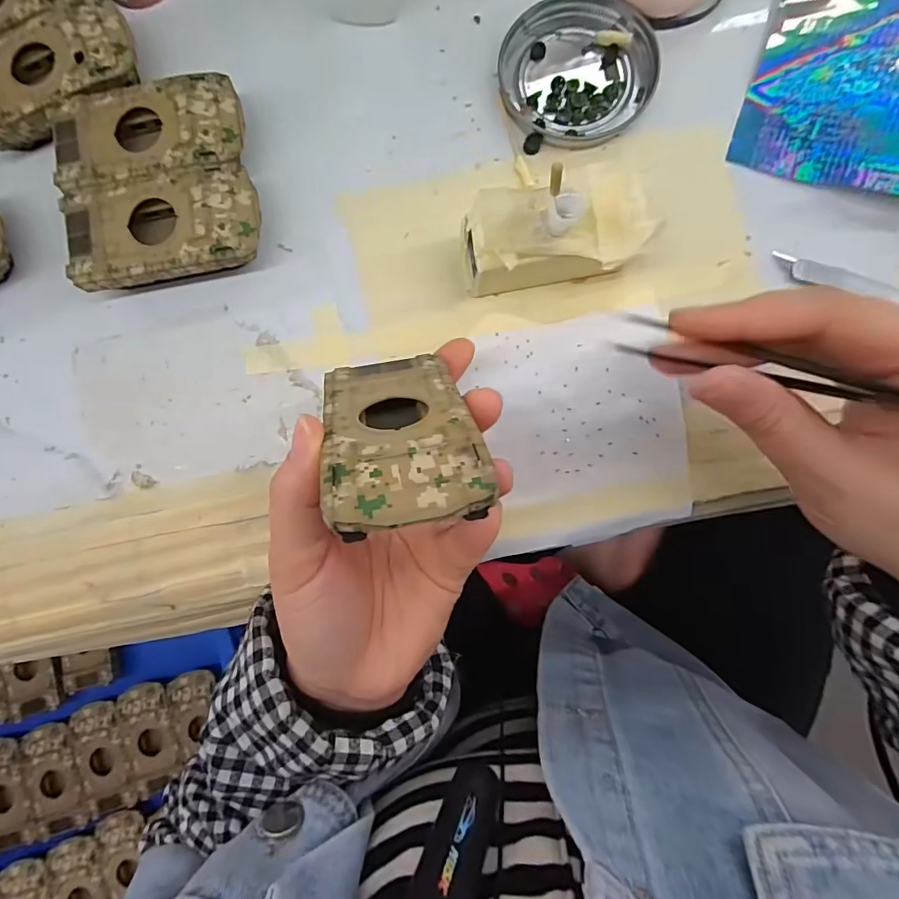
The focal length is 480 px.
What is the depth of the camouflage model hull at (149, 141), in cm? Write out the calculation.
Edges: (54, 151), (241, 110)
True span ≈ 10.1 cm
Span in pixels = sqrt((241 - 54)^2 + (151 - 110)^2) = 191 px
Depth = focal length * true span / span in pixels = 480 * 10.1 / 191 = 25.4 cm
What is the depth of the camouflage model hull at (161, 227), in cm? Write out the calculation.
Edges: (66, 245), (260, 209)
True span ≈ 10.2 cm
Span in pixels = sqrt((260 - 66)^2 + (245 - 209)^2) = 197 px
Depth = focal length * true span / span in pixels = 480 * 10.2 / 197 = 24.9 cm
